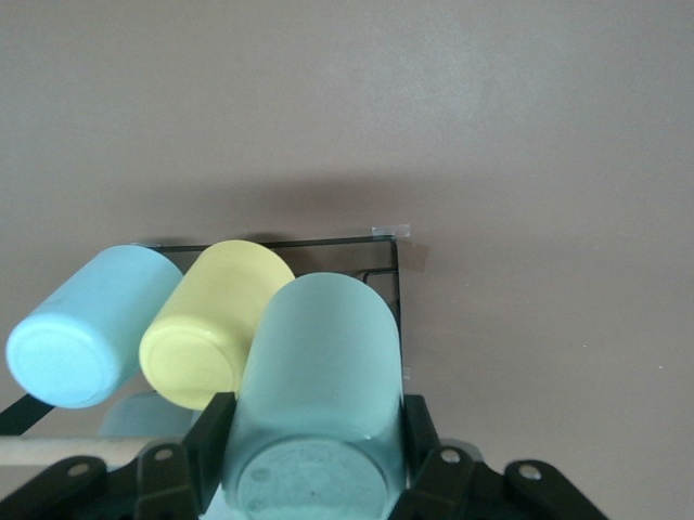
> Judging by the image, how wide do you think the light blue cup located at [73, 349] is?
Approximately 6.2 centimeters.
